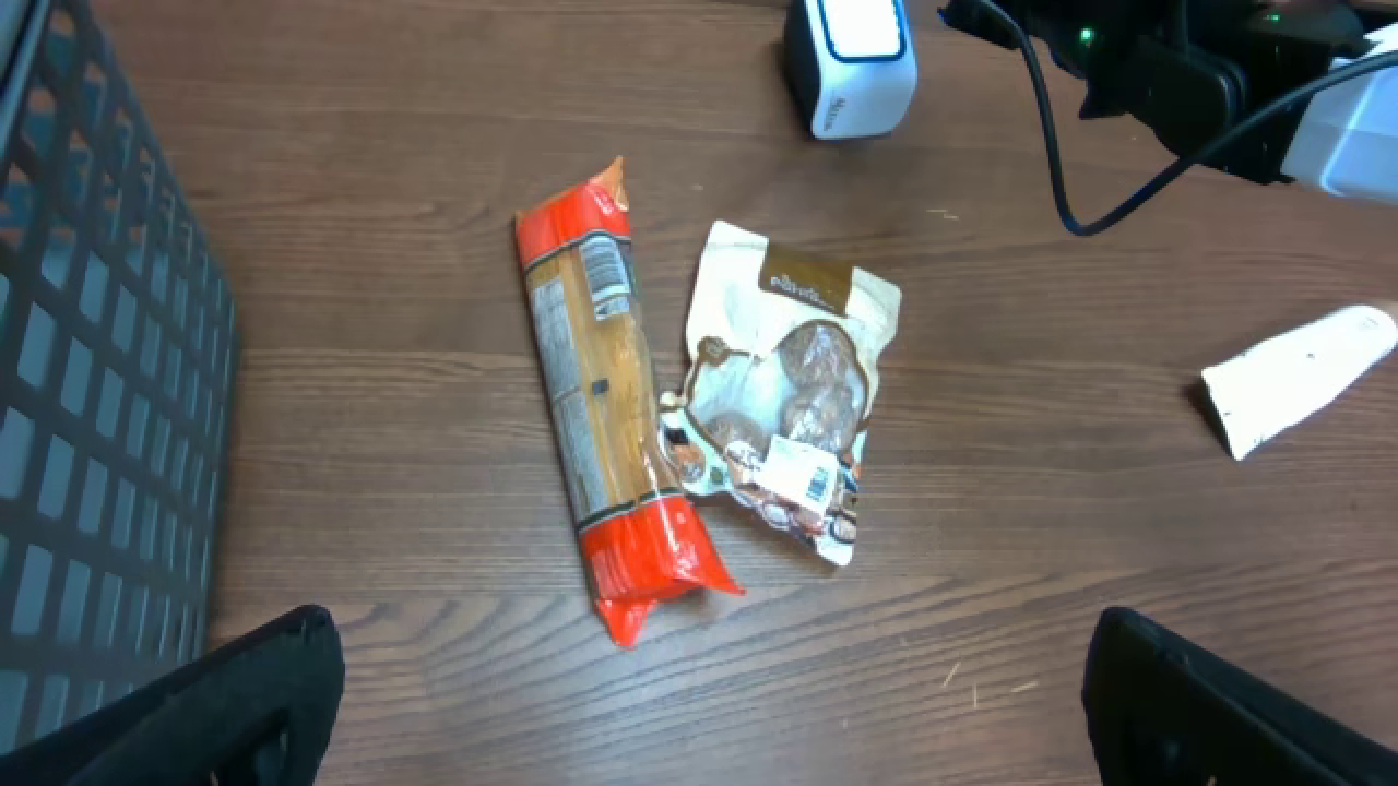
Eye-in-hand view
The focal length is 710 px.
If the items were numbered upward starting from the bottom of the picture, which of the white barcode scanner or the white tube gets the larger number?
the white barcode scanner
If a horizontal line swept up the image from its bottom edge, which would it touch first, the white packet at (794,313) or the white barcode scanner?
the white packet
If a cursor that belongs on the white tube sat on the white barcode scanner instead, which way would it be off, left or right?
left
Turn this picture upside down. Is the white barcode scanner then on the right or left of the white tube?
right
